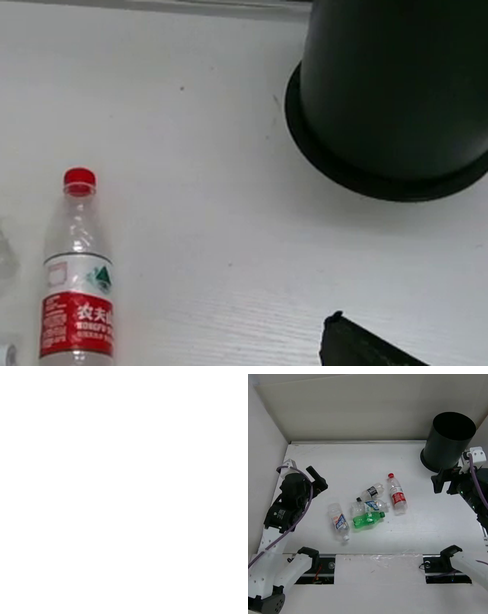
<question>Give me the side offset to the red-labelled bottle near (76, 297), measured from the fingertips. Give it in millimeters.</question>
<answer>76 millimeters left</answer>
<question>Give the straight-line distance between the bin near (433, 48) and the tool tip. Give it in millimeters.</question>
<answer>363 millimeters</answer>
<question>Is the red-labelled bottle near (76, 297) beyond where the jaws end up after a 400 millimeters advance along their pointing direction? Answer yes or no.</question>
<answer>No</answer>
